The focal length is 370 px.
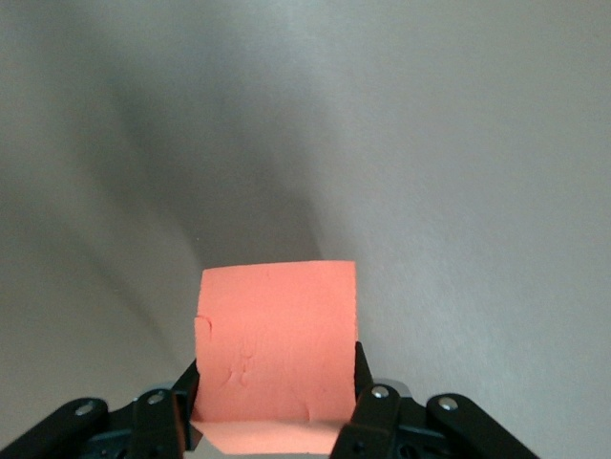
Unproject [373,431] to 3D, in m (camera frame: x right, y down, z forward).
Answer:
(0.016, 0.050, 0.092)

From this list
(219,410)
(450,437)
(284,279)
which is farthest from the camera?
(284,279)

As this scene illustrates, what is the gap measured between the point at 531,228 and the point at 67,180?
0.990ft

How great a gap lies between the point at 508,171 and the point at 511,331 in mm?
99

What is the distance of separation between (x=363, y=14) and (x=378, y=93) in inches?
1.87

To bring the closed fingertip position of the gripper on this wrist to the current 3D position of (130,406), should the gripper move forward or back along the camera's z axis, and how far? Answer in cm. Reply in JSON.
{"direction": "back", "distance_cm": 5.1}

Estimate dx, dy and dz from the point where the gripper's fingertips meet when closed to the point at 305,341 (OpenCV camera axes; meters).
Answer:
(0.010, -0.019, -0.028)

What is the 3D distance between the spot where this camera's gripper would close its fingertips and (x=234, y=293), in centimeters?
4.2

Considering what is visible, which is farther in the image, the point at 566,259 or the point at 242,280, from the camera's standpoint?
the point at 566,259

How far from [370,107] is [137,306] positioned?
0.202 metres

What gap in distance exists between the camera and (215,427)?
0.127 metres

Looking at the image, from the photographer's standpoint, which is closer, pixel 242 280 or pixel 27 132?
pixel 242 280

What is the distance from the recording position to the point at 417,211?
0.228m

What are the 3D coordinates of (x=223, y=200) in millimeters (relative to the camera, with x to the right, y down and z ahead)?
(-55, -20, 242)

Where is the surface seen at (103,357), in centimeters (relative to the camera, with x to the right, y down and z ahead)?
(-14.3, 8.8, 25.6)

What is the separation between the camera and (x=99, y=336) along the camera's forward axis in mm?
255

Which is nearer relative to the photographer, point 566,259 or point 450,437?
point 450,437

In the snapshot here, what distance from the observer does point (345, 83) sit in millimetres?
228

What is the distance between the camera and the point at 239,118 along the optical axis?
0.236m

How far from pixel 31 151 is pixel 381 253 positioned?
0.246 meters

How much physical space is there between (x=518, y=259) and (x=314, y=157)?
0.461 feet

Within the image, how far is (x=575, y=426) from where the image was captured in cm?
23.0

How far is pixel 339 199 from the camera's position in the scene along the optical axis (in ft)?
0.762

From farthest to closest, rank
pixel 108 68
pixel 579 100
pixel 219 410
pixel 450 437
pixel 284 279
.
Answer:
pixel 108 68 > pixel 579 100 > pixel 284 279 > pixel 219 410 > pixel 450 437

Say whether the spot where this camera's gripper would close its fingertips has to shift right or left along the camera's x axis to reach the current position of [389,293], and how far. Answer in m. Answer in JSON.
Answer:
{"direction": "right", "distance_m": 0.063}

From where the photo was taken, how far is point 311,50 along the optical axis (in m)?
0.227

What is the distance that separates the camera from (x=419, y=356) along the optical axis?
9.26 inches
